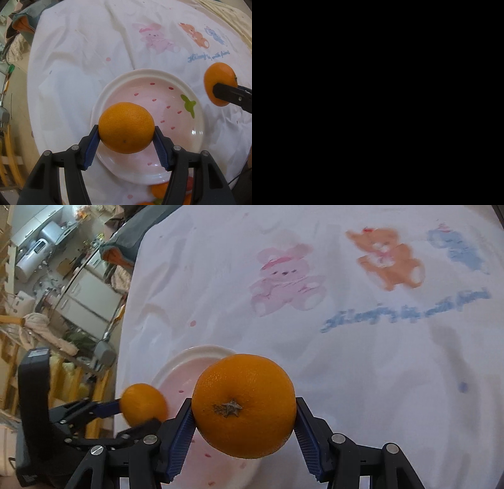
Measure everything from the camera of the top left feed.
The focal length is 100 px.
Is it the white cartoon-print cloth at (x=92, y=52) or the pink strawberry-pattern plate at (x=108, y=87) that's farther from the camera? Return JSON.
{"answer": "white cartoon-print cloth"}

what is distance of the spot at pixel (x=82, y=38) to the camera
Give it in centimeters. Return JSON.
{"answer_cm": 22.7}

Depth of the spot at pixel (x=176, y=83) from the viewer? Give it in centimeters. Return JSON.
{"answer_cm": 17.9}

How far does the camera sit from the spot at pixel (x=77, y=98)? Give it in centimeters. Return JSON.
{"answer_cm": 17.5}

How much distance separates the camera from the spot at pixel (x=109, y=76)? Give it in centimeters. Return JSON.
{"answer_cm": 19.5}

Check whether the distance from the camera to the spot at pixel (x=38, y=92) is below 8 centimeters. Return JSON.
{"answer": false}

